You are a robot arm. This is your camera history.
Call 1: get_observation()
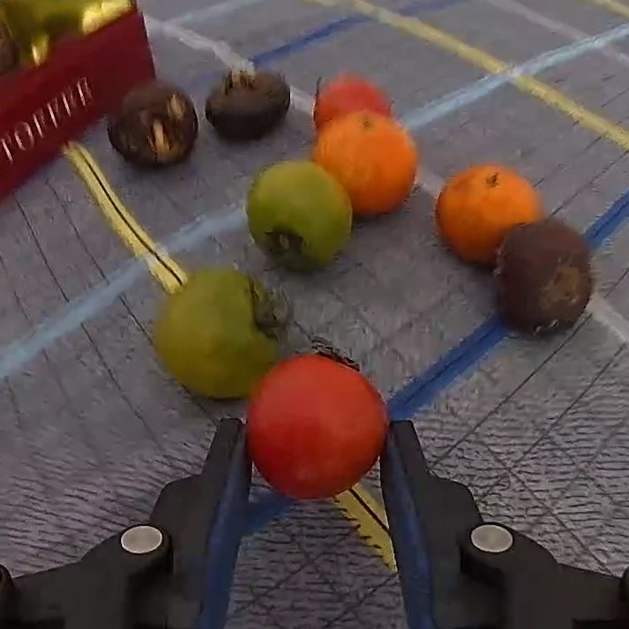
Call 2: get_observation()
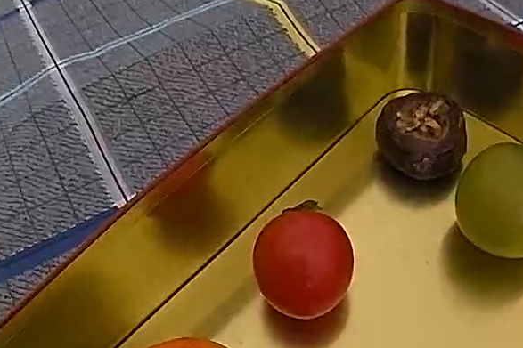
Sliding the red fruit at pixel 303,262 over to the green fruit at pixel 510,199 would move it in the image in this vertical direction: up.
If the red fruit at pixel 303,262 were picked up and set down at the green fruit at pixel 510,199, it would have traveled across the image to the right.
